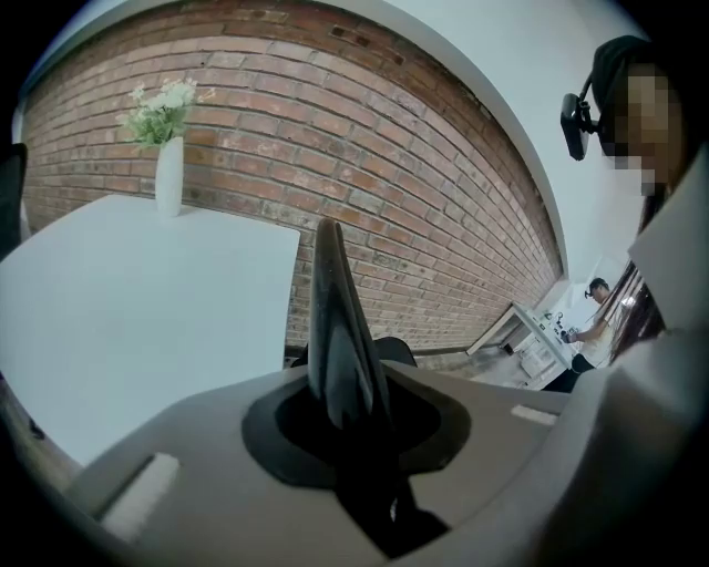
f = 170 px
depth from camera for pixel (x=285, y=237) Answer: roughly 44.4 cm
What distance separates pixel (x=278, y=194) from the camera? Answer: roughly 43.4 cm
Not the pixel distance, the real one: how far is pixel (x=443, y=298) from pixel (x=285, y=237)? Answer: roughly 87.9 cm
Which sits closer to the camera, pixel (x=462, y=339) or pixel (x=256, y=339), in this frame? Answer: pixel (x=256, y=339)
